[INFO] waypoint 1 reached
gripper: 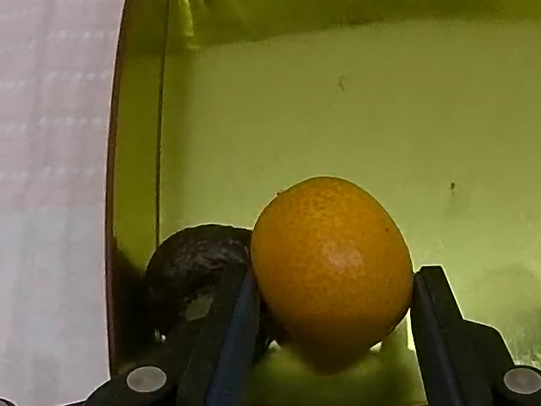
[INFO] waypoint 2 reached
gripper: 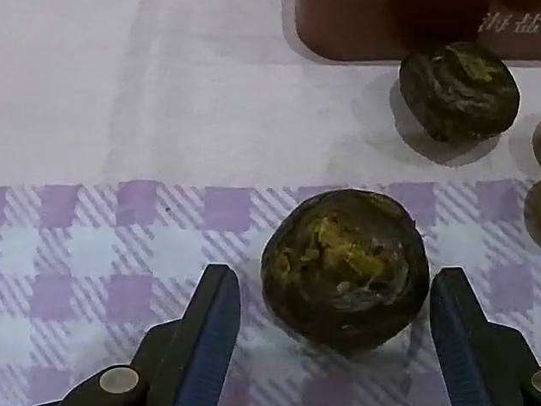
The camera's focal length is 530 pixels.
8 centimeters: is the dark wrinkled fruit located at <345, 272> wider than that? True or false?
false
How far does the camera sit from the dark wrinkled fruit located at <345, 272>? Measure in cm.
11.1
